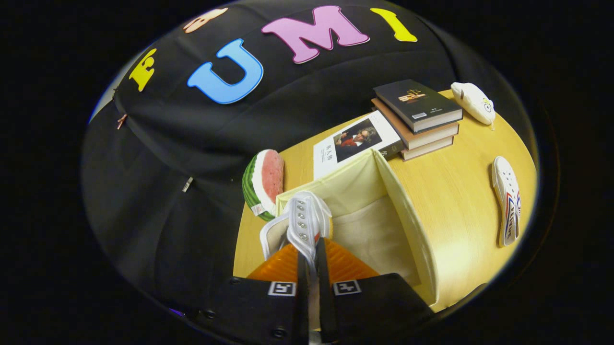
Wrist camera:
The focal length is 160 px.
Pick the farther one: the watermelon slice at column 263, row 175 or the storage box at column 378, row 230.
the watermelon slice
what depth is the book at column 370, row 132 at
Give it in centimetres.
39.7 centimetres
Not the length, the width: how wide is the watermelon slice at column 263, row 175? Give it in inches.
5.4 inches
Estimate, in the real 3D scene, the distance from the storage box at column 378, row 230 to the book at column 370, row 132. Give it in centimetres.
29.2 centimetres
